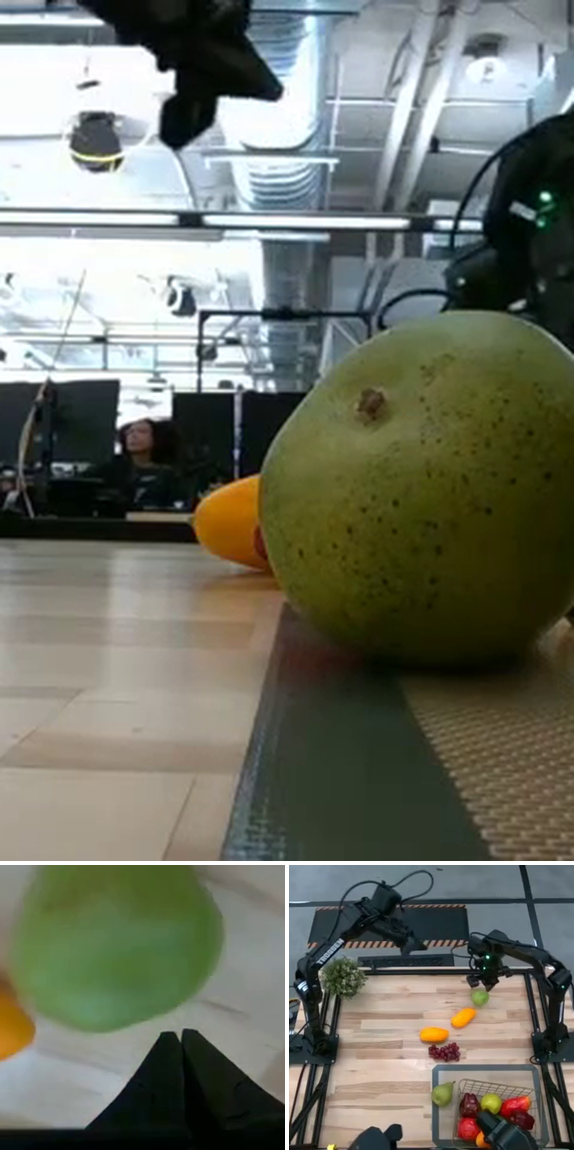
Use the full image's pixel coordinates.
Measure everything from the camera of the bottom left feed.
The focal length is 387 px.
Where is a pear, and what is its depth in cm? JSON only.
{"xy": [112, 908], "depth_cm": 11.2}
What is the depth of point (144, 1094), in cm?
6.8
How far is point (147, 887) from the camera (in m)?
0.114
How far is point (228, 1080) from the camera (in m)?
0.074
